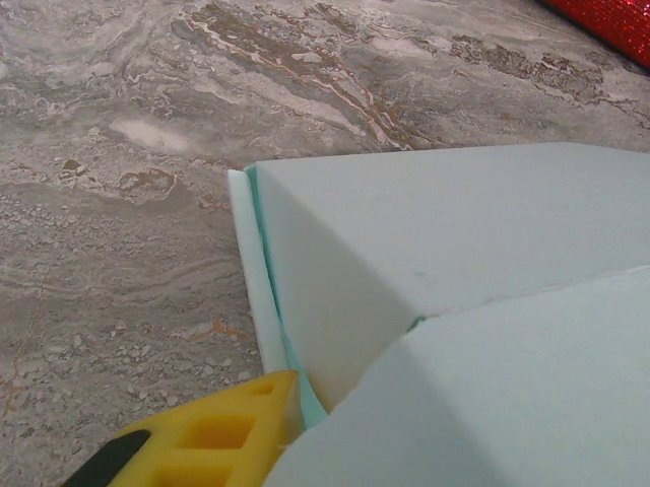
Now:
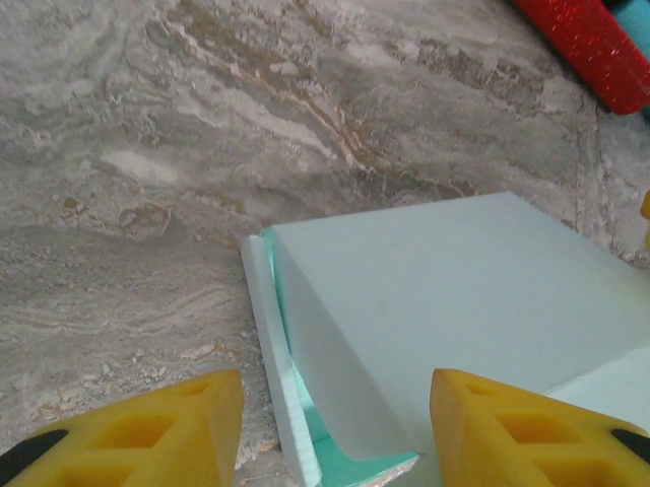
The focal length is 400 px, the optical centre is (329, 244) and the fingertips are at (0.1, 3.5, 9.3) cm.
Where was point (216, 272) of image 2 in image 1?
[223, 241]
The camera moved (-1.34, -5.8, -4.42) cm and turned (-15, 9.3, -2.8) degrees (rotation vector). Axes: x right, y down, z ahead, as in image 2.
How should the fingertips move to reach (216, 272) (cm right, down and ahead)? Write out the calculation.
Match in image 1: (223, 241)
Lens distortion: small
With the camera's turn undone = (223, 241) rotated by (15, -9.3, 2.8) degrees = (146, 122)
Parallax in y = 122 - 272 = -150 px
Pixels from centre = 122 - 244 = -122 px
Depth = (focal length · move down - pixels from centre · move ahead) / parallax = (400 · (-5.8) - (-122) · (-4.42)) / (-150) = (-2320 - 539.24) / (-150) = -2859.24 / (-150) = 19.1 cm
Right of the camera = (x - centre x) · depth / focal length = (216 - 329) · 19.1 / 400 = -5.4 cm
Down from the camera = (y - centre y) · depth / focal length = (272 - 244) · 19.1 / 400 = 1.3 cm
Offset = (right, down, depth) - fingertips = (-5.4, 1.3, 19.1) - (0.1, 3.5, 9.3) = (-5.5, -2.2, 9.8) cm
Between the fingers? no
